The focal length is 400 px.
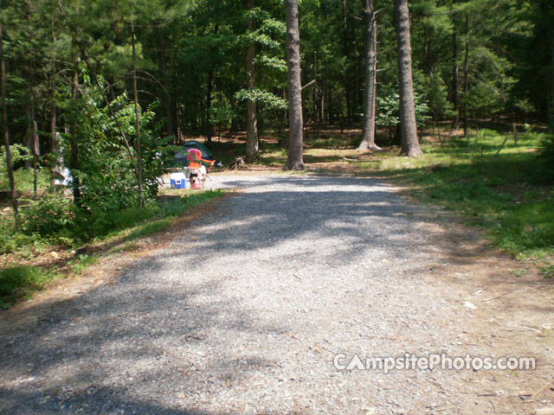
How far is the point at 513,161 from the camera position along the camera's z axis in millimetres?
11445

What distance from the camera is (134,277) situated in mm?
4859

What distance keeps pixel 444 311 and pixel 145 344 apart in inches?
102

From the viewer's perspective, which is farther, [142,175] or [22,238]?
[142,175]

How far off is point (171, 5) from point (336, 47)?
24.3 m

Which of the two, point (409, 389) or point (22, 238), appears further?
point (22, 238)

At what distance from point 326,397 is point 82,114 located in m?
7.45

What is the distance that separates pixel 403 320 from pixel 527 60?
13.8m

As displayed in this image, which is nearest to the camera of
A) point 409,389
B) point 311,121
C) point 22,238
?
point 409,389

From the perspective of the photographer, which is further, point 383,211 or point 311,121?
point 311,121

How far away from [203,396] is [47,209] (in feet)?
21.1

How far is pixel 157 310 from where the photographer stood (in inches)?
153

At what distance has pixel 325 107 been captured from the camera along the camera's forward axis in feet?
144

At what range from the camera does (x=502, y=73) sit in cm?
2689

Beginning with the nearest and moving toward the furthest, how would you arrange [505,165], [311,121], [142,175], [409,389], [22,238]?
[409,389]
[22,238]
[142,175]
[505,165]
[311,121]

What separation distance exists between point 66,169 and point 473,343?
8.70 meters

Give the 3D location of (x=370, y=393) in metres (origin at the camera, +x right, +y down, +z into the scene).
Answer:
(0.60, 1.20, 2.56)

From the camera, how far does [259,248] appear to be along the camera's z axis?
5.50 metres

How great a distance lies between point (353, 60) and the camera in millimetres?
33562

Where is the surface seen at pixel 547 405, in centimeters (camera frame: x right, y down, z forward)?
(158, 116, 233)

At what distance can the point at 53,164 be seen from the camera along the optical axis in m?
8.51

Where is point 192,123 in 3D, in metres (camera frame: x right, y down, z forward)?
(-7.54, -7.54, 35.59)

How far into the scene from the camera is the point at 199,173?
11.0m
